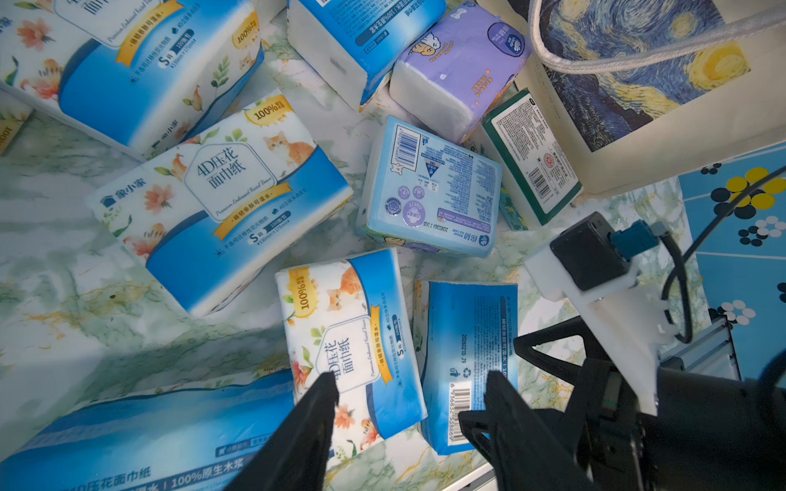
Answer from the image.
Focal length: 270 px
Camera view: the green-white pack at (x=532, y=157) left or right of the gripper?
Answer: The answer is right.
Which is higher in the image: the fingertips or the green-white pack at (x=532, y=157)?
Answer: In the image, the green-white pack at (x=532, y=157) appears higher than the fingertips.
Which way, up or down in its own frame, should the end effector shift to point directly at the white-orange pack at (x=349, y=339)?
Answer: Move the gripper down.
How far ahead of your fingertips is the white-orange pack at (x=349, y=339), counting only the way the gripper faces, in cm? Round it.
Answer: Roughly 8 cm ahead of the tips.
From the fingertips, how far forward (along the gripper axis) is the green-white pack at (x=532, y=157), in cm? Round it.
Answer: Still 26 cm.
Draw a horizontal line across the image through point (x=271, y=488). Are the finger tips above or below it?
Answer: In the image, the finger tips are above point (x=271, y=488).
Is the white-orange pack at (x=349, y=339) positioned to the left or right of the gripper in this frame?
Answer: Looks like left.
